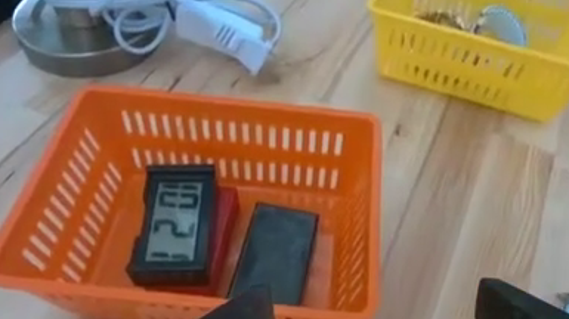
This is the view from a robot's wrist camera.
[request] Is the orange basket at [293, 154] on the right-hand or left-hand side of the small black digital clock in this picture?
[reply] right
[request] Toward the small black digital clock, does the orange basket at [293, 154] need to move up or down in the image?
[reply] down
